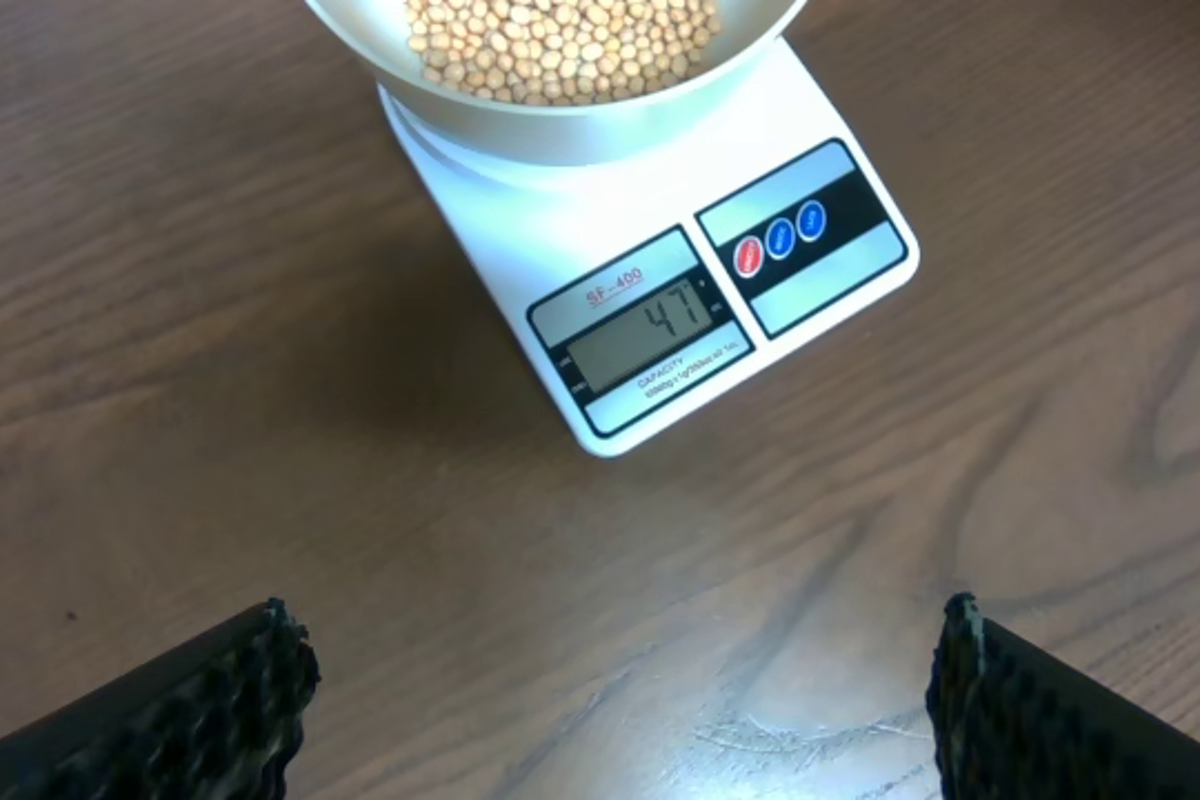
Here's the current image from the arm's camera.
Tell me the move, in the camera's own directions (left/right, up/down, forward/back), that brings the white scale at column 674, row 258 to where the display at column 670, row 318 is.
1: left: 0.2 cm, then up: 2.3 cm, then back: 0.2 cm
2: left: 0.2 cm, then down: 2.3 cm, then back: 0.2 cm
2
Is the 3 cm finger gap too small to fit the display at column 670, row 318?
1: Yes
2: No
2
